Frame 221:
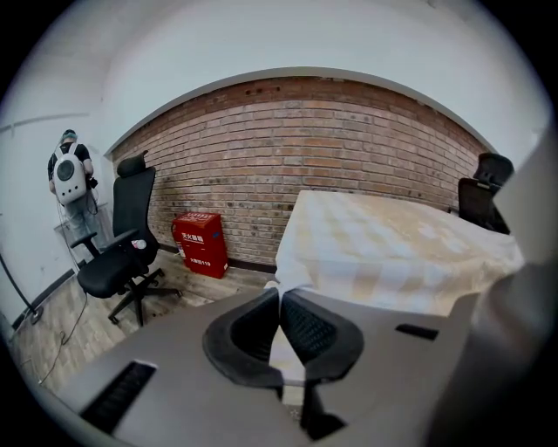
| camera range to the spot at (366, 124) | 589 millimetres |
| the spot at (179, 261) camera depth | 1177 millimetres |
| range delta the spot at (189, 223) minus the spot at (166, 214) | -273 millimetres |
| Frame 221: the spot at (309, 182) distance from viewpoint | 793 millimetres |
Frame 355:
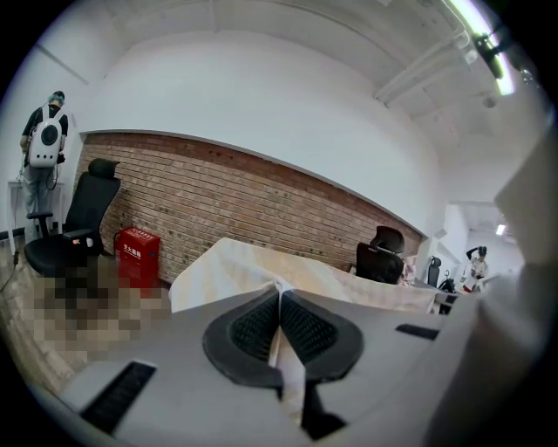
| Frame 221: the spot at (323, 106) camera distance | 601 millimetres |
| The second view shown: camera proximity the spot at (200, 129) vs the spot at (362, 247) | the spot at (200, 129) |
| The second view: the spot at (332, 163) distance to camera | 1016 millimetres |
